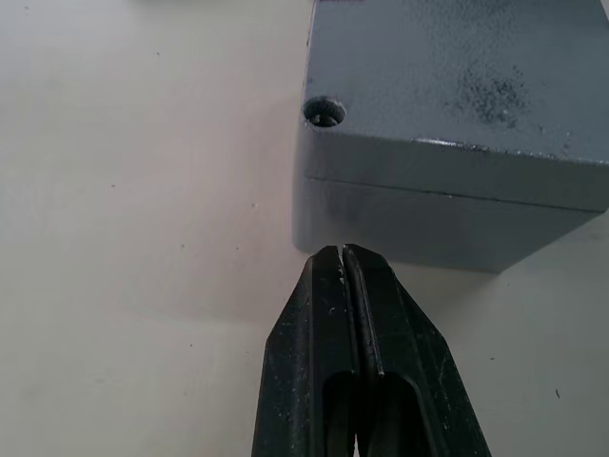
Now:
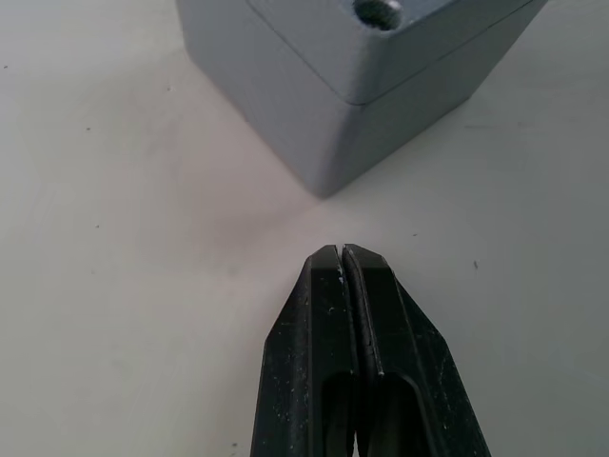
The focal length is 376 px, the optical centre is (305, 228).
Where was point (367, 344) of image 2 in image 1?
on the gripper
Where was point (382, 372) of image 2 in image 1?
on the gripper
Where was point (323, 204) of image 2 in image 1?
hidden
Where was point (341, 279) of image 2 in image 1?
on the gripper
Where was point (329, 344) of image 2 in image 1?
on the gripper
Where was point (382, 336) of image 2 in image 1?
on the gripper
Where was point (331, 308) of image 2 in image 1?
on the gripper
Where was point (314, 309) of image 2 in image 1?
on the gripper
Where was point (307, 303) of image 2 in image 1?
on the gripper
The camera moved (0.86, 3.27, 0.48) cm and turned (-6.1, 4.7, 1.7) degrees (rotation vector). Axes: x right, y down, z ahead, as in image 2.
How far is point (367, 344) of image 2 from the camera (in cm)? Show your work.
In image 1: it moves with the camera, so can't triangulate
Depth by eye: about 6.3 cm
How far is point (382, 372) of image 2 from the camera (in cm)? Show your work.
In image 1: it moves with the camera, so can't triangulate
Depth by eye: about 5.8 cm
